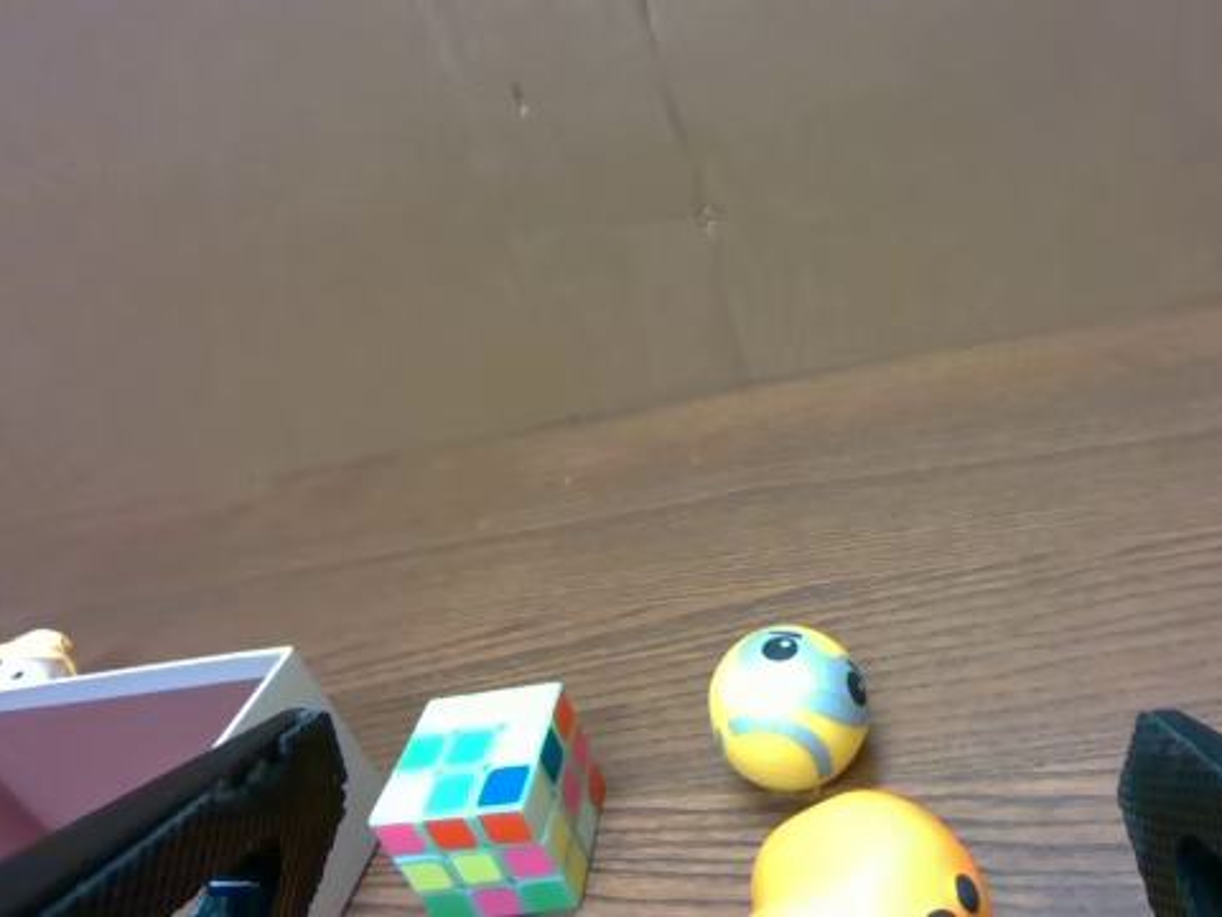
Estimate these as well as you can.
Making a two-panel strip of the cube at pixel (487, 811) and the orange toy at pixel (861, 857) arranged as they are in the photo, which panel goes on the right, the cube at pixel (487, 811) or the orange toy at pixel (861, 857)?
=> The orange toy
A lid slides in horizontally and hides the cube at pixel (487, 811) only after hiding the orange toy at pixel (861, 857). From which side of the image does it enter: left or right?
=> Right
